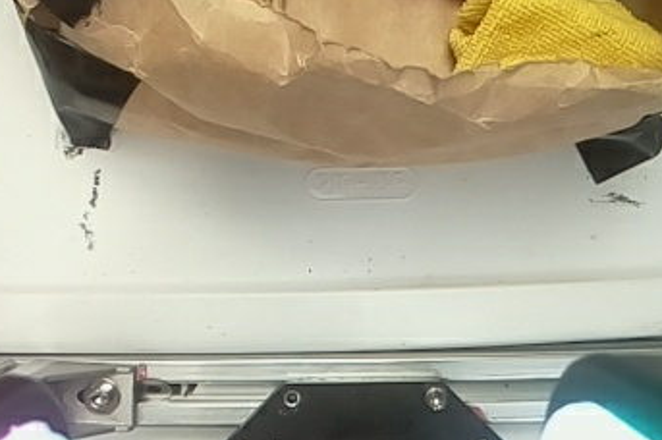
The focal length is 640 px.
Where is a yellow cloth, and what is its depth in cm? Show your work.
Pixel: (516, 20)
Opposite edges: (456, 23), (649, 25)
Apparent span = sqrt((649 - 456)^2 + (25 - 23)^2) = 193 px
Physical span: about 7.5 cm
Depth = focal length * physical span / apparent span = 640 * 7.5 / 193 = 24.9 cm
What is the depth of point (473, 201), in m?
0.28
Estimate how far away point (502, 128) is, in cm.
16.5
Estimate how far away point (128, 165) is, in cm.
28.3
